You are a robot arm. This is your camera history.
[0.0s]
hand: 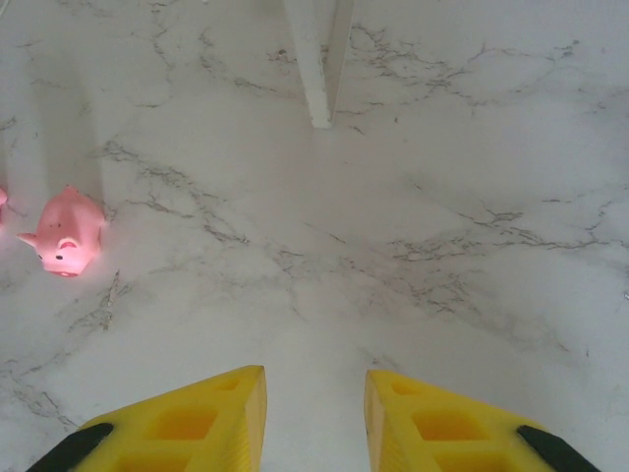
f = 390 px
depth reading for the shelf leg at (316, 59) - 181 millimetres.
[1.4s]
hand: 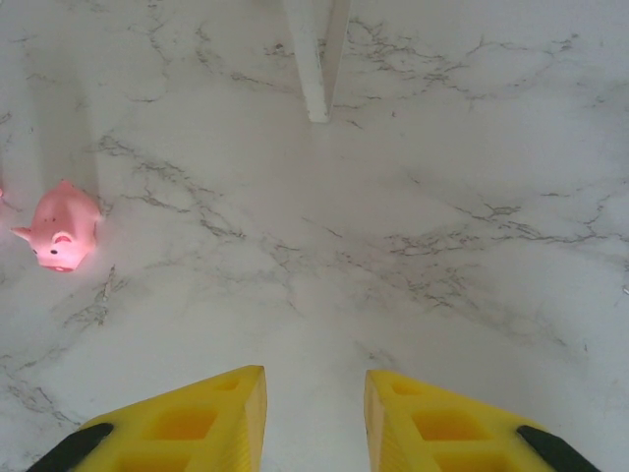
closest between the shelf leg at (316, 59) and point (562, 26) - The shelf leg at (316, 59).
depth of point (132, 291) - 217 millimetres.
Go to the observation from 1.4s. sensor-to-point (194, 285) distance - 213 millimetres.
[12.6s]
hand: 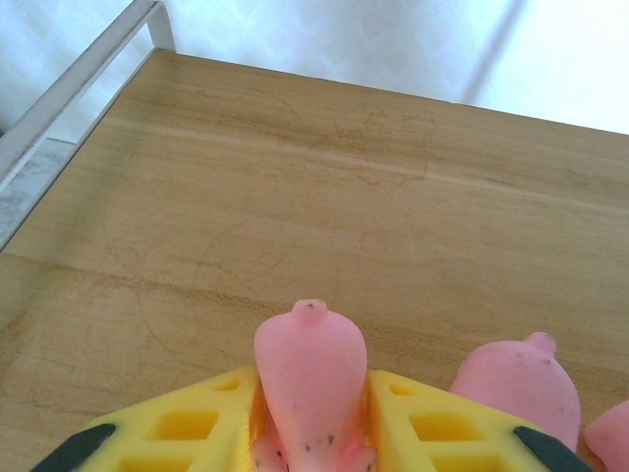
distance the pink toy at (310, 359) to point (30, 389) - 81 millimetres.
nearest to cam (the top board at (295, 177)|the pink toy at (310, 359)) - The pink toy.
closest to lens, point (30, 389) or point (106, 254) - Point (30, 389).
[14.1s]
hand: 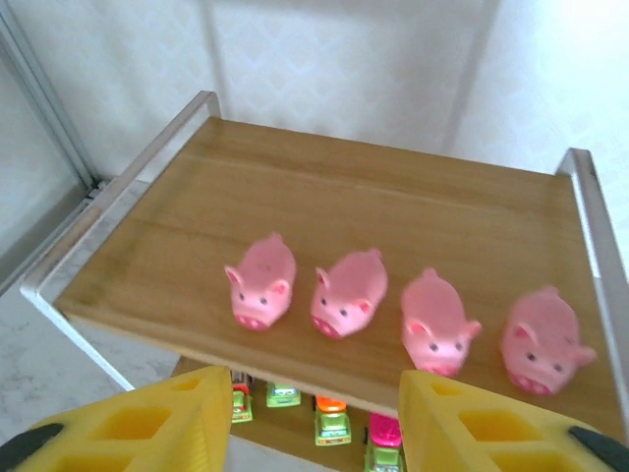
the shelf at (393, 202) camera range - 266 millimetres.
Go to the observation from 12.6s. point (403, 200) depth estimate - 153 millimetres.
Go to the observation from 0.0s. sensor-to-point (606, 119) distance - 217 millimetres.
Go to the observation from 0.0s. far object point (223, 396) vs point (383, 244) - Point (383, 244).
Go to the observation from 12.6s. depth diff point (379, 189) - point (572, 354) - 33 millimetres.
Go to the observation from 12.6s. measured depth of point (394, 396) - 74 millimetres.
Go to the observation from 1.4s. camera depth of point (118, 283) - 219 millimetres.
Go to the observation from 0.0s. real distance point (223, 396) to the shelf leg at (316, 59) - 158 millimetres.
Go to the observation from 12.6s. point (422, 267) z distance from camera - 136 millimetres.
